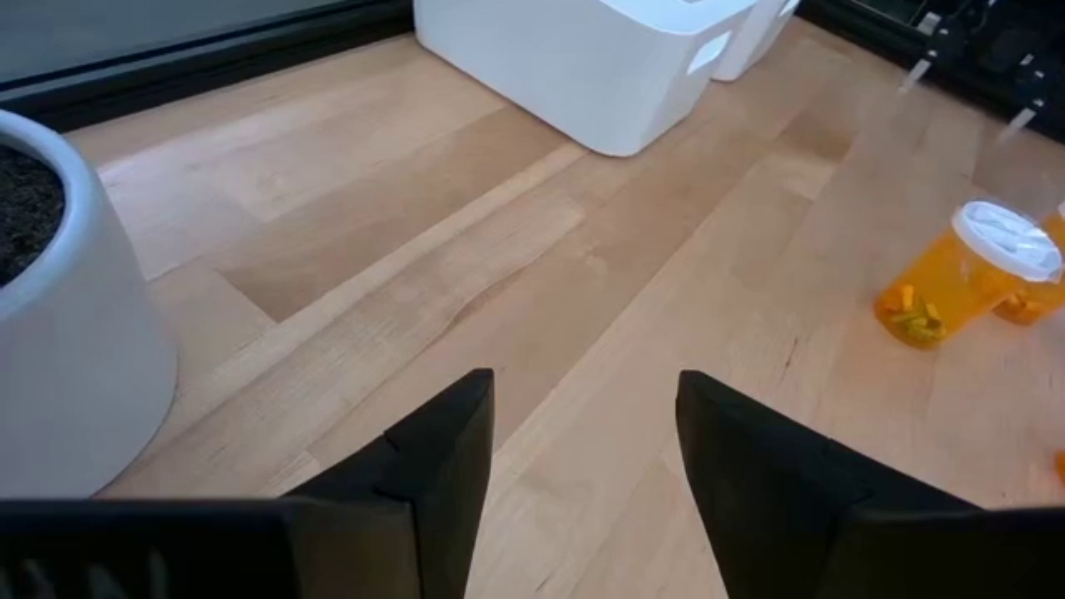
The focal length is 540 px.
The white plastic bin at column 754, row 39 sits 40.6 cm from the camera.
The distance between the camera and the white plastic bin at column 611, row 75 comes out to 28.5 cm.
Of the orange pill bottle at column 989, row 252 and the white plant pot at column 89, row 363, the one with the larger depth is the orange pill bottle.
